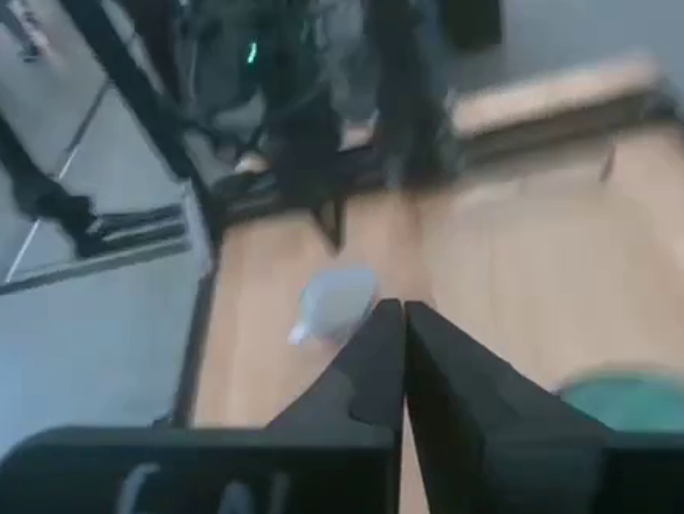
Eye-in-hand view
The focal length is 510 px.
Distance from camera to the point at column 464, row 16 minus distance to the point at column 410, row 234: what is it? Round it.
1.75 meters.
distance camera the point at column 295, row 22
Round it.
0.39 meters.
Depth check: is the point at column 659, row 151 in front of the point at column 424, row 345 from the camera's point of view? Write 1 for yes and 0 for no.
0
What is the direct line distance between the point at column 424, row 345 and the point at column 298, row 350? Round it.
0.60 meters.
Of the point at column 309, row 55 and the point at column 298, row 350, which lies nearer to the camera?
The point at column 309, row 55.
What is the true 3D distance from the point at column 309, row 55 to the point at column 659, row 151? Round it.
0.57 meters.
